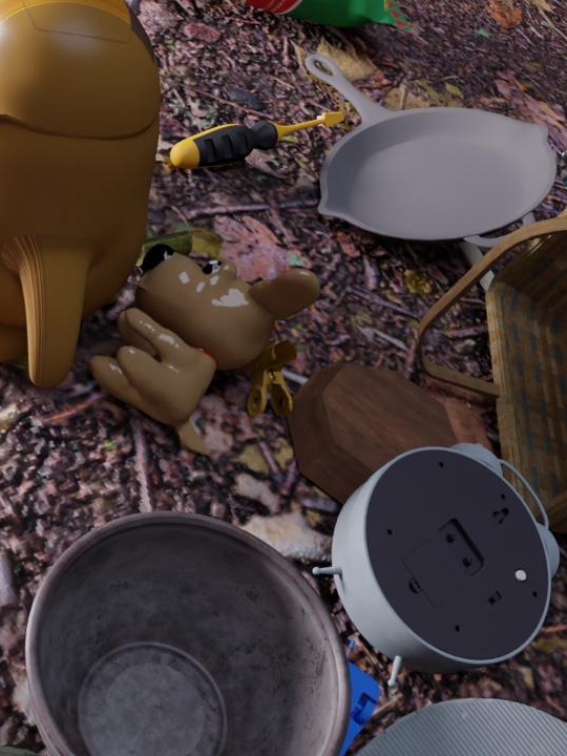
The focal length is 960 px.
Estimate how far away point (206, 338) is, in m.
0.52
